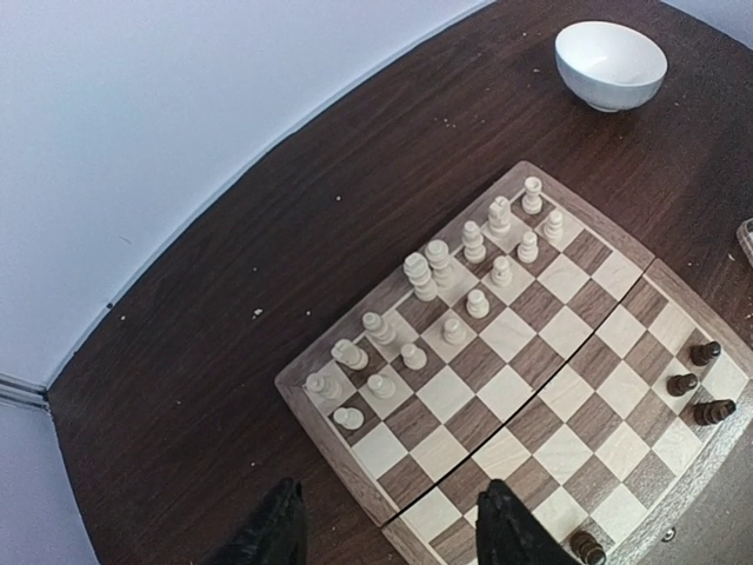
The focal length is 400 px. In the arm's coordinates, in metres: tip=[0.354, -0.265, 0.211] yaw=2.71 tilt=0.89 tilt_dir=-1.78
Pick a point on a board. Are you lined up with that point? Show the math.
Board: pixel (550, 393)
Going straight down, the gripper lands at: (458, 479)
Error right in the picture ≈ 0.065 m
Error up in the picture ≈ 0.054 m
Picture right, in the arm's axes = (cos(yaw), sin(yaw)) = (cos(2.71), sin(2.71)) = (-0.908, 0.418)
Picture up, in the arm's axes = (-sin(yaw), cos(yaw)) = (-0.418, -0.908)
Move = error right * picture right + error up * picture up = 0.065 * (-0.908, 0.418) + 0.054 * (-0.418, -0.908) = (-0.082, -0.022) m
Target = tip + move = (0.354, -0.265) + (-0.082, -0.022) = (0.272, -0.287) m
Length of the move = sqrt((-0.082)^2 + (-0.022)^2) = 0.085 m
Lined up (within 0.02 m)? 0.085 >= 0.02, so no
